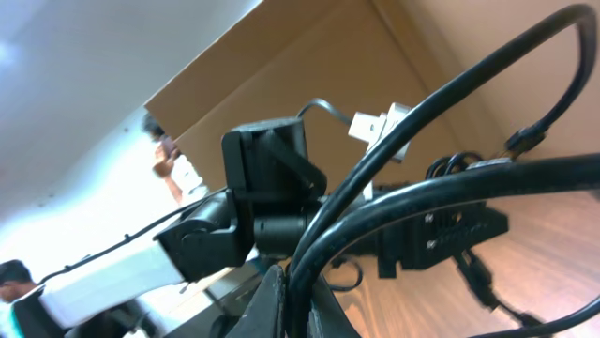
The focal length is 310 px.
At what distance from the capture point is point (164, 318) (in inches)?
101.55

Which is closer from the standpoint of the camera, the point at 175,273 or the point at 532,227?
the point at 175,273

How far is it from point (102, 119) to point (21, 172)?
866 mm

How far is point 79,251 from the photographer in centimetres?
259.9

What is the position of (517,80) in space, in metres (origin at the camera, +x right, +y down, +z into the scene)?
(0.495, -0.198, 0.673)

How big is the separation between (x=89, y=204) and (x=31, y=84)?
1.007 metres

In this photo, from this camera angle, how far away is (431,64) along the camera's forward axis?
0.835 meters

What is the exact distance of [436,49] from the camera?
82.6 cm

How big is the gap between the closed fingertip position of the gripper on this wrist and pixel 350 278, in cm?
78.6

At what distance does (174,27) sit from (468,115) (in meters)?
2.115

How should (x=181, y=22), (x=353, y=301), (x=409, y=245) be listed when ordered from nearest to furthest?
(x=409, y=245) → (x=353, y=301) → (x=181, y=22)

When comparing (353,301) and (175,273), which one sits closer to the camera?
(175,273)

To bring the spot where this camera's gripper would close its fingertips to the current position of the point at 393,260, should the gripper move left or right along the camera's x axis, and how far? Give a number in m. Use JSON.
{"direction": "right", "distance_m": 0.071}

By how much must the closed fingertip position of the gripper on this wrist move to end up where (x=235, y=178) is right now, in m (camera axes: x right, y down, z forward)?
(-0.053, -0.026, 0.168)

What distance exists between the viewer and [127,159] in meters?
2.420

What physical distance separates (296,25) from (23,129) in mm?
2662

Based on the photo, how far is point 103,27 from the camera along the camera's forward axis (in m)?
2.204

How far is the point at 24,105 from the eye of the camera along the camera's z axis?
234.3 centimetres

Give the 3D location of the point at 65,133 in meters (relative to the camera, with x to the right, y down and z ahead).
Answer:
(-1.841, -0.277, 2.390)

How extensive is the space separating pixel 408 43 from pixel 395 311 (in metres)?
0.678

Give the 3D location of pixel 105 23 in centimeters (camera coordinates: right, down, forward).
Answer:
(-139.8, -105.6, 219.7)

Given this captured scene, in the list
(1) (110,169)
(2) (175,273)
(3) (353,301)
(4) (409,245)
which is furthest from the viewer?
(1) (110,169)

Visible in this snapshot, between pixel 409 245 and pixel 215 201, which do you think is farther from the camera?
pixel 215 201

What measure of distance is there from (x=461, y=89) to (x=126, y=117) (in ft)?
8.776

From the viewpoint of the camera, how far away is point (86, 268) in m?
0.315

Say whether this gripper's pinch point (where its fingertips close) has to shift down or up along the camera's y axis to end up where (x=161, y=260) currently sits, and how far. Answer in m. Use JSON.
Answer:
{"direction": "down", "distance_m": 0.050}

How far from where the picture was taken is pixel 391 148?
8.6 cm
